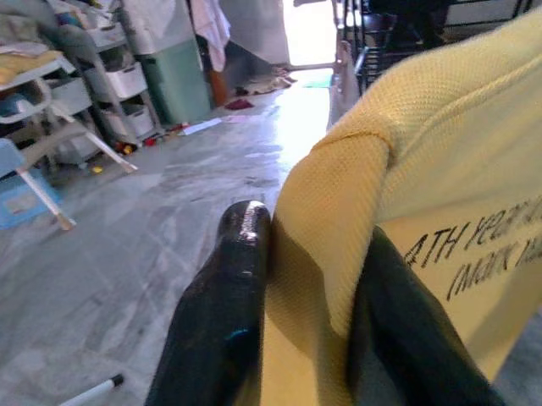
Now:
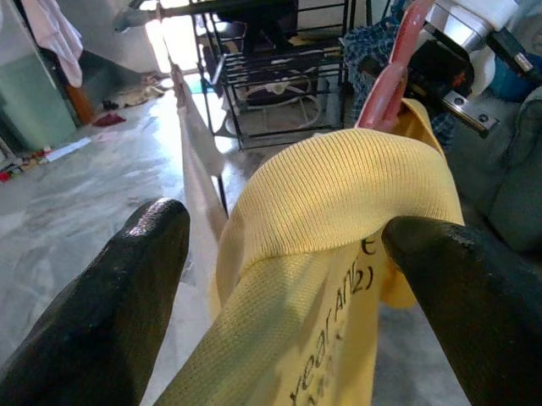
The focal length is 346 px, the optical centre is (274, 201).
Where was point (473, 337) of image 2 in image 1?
on the gripper
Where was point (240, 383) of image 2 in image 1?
moved
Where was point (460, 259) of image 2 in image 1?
on the gripper
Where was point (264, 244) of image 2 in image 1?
moved
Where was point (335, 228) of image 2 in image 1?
moved
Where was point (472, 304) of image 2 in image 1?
on the gripper
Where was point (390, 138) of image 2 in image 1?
moved
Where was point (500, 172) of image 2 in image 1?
out of view
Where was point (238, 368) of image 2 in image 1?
moved
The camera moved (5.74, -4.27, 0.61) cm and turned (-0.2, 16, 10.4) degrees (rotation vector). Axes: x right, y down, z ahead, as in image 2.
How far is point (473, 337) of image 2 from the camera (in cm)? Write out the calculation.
Same point in image 1: it moves with the camera, so can't triangulate
Estimated depth ≈ 6.6 cm
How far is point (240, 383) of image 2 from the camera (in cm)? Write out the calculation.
Same point in image 1: it moved, so can't triangulate
Estimated depth ≈ 7.5 cm
